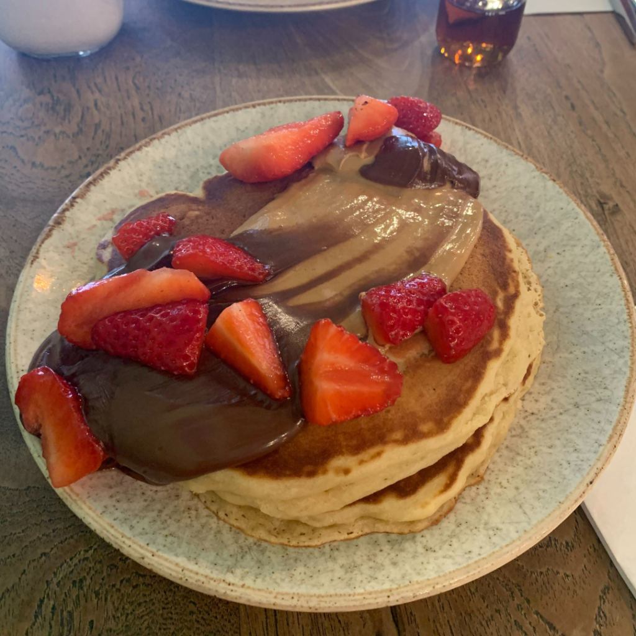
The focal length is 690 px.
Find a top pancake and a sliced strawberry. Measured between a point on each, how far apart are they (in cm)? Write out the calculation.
Top pancake: pixel (423, 392), depth ≈ 26.2 cm
Sliced strawberry: pixel (123, 299), depth ≈ 25.7 cm
Difference across the image ≈ 11.7 cm
Depth difference = 26.2 - 25.7 = 0.5 cm
Total distance = √(difference across the image² + depth difference²) = √(11.7² + 0.5²) = 11.7 cm
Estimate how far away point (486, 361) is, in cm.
27.0
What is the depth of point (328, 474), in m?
0.249
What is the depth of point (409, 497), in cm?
26.2
